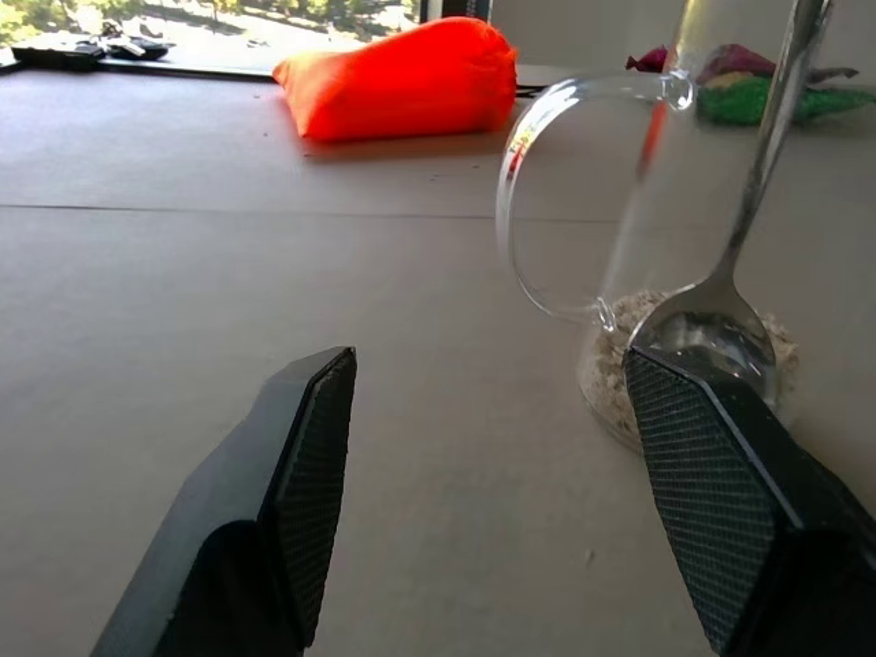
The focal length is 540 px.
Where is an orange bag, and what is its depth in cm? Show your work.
Location: (440, 78)
Opposite edges: (392, 37), (400, 136)
Span in the image = √((400 - 392)² + (136 - 37)²) = 99 px
Physical span ≈ 6.4 cm
Distance = focal length · physical span / span in the image = 540 · 6.4 / 99 = 34.9 cm
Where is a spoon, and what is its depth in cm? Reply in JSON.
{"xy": [704, 322], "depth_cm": 13.9}
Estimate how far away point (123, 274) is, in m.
0.189
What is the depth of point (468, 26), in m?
0.354
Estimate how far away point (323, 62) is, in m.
0.350
